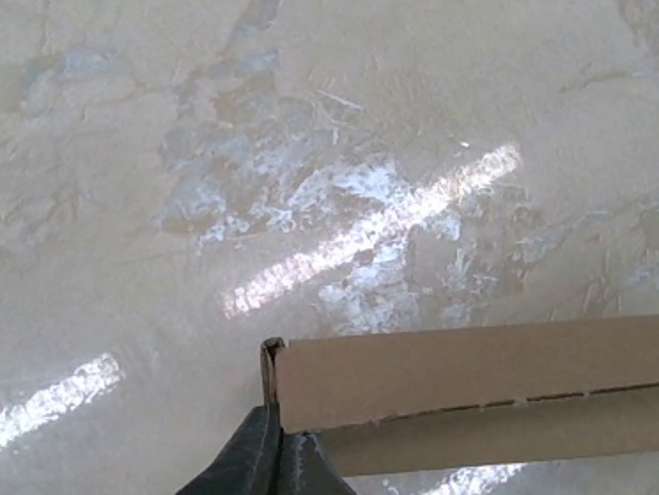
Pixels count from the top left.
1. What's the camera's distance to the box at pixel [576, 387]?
14.7 cm
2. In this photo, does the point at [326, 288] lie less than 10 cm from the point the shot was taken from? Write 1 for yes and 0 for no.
0
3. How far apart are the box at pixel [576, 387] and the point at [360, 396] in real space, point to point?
4.7 cm
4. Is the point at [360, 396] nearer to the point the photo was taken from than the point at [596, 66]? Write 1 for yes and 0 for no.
1
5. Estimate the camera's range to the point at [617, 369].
15.0 cm
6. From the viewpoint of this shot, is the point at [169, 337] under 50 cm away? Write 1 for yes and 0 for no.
1
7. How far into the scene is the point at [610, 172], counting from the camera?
30.6 cm
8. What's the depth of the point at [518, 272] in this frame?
29.5 cm
